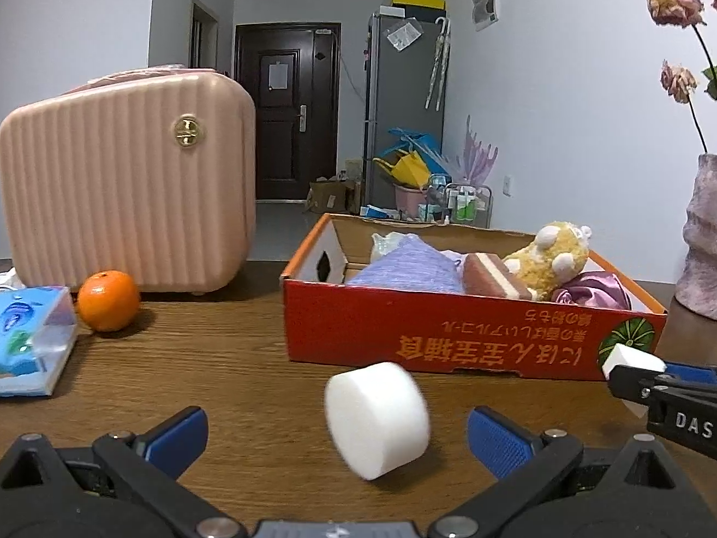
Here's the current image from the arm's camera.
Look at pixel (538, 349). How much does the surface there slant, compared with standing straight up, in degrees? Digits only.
3
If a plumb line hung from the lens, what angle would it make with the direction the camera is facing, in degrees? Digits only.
70
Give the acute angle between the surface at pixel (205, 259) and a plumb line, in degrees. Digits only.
0
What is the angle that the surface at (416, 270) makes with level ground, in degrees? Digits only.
20
